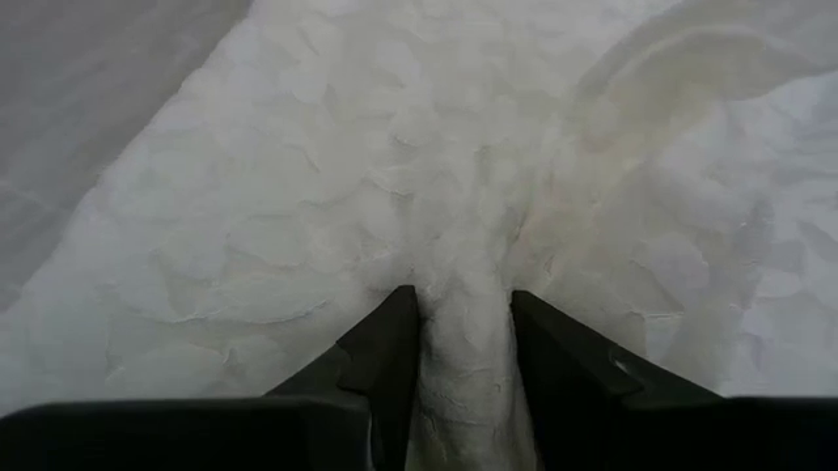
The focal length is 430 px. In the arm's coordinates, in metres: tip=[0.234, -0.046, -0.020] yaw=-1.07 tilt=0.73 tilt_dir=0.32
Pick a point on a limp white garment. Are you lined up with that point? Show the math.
Limp white garment: at (473, 149)
Going straight down, the gripper lands at: (461, 313)
Error right in the picture ≈ 0.003 m
Error up in the picture ≈ 0.043 m
Picture right, in the arm's axes = (cos(yaw), sin(yaw)) = (cos(-1.07), sin(-1.07)) = (0.480, -0.877)
Picture up, in the arm's axes = (-sin(yaw), cos(yaw)) = (0.877, 0.480)
Move = error right × picture right + error up × picture up = 0.003 × (0.480, -0.877) + 0.043 × (0.877, 0.480) = (0.039, 0.018) m
New position = tip + move = (0.234, -0.046) + (0.039, 0.018) = (0.273, -0.028) m
Length of the move = √(0.039² + 0.018²) = 0.043 m
Lined up (within 0.02 m)? 0.043 ≥ 0.02, so no
